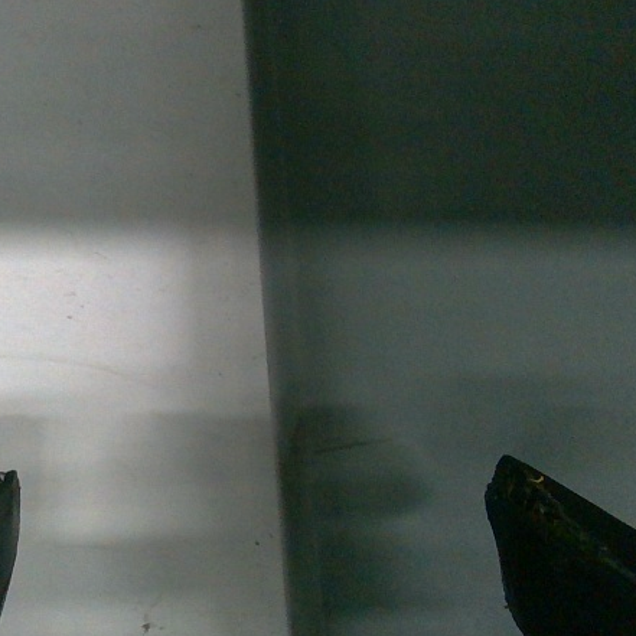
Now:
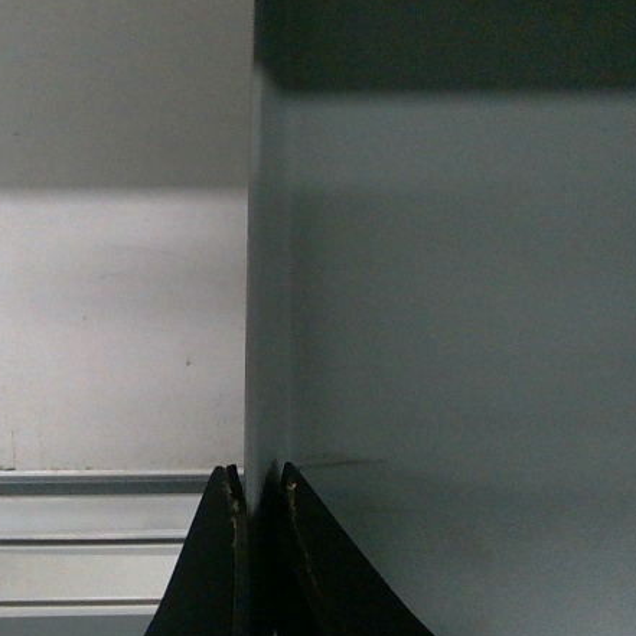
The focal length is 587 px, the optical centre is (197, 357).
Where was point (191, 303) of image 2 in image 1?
[146, 455]
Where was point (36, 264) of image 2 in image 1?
out of view
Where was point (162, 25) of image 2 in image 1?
out of view
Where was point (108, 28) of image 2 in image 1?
out of view
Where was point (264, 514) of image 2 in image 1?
on the gripper
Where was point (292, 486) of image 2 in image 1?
on the gripper
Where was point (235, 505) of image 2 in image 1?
on the gripper
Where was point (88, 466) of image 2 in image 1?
out of view
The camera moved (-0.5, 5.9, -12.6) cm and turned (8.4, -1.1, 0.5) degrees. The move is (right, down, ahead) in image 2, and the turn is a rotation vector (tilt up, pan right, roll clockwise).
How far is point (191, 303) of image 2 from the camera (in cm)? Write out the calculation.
Match in image 1: (146, 455)
Lens distortion: small
Without the rotation = (146, 455) rotated by (-8.4, 1.1, -0.5) degrees = (157, 547)
Shift in y = 547 - 303 = 244 px
Pixels from centre = 547 - 357 = 190 px
Depth = (focal length * move down - pixels from centre * move ahead) / shift = (587 * 5.9 - 190 * (-12.6)) / 244 = (3463.3 - (-2394)) / 244 = 5857.3 / 244 = 24.0 cm
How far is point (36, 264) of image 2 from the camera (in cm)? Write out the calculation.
Match in image 1: out of view, so can't triangulate
Depth by eye: about 24.7 cm
